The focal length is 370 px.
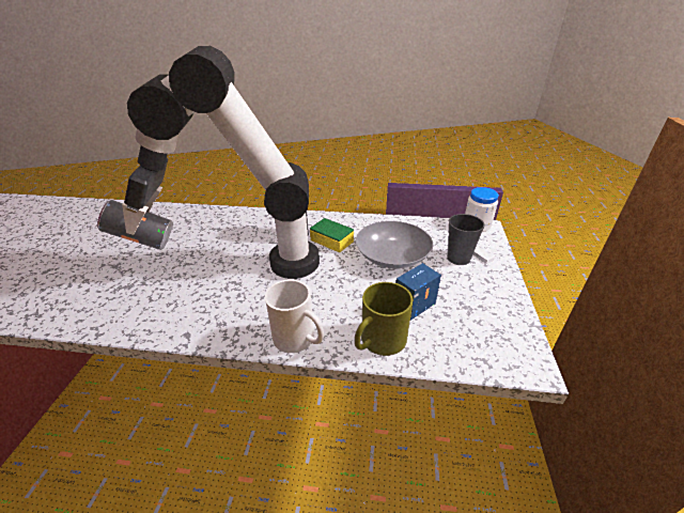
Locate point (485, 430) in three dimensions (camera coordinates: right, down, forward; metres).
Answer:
(0.517, 0.624, 1.338)

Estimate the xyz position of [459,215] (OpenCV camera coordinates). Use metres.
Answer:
(0.260, -0.091, 0.827)

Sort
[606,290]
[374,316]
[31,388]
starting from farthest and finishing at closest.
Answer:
[31,388] > [606,290] > [374,316]

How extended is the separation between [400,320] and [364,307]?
2.35 inches

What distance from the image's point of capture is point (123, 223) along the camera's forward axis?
718 millimetres

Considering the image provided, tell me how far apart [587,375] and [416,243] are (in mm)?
645

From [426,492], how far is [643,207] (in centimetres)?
101.1

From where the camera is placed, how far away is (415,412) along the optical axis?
55.01 inches

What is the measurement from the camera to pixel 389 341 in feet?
2.022

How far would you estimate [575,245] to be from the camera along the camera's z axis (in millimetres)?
2248

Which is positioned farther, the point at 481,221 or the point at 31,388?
the point at 31,388

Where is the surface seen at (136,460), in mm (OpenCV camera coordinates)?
(-702, 694, 1269)

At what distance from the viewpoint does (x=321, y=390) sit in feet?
4.838

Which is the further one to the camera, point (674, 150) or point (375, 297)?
point (674, 150)

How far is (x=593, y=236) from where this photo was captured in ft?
7.609

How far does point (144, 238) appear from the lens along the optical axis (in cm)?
73.6

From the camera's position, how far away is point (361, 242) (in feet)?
2.853

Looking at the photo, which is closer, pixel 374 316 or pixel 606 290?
pixel 374 316

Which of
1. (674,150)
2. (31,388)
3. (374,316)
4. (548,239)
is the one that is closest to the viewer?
(374,316)

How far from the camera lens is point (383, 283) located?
64.6 cm

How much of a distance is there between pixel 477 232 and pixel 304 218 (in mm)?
360

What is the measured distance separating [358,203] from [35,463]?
214.0 centimetres

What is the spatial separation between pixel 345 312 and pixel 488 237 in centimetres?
43.9
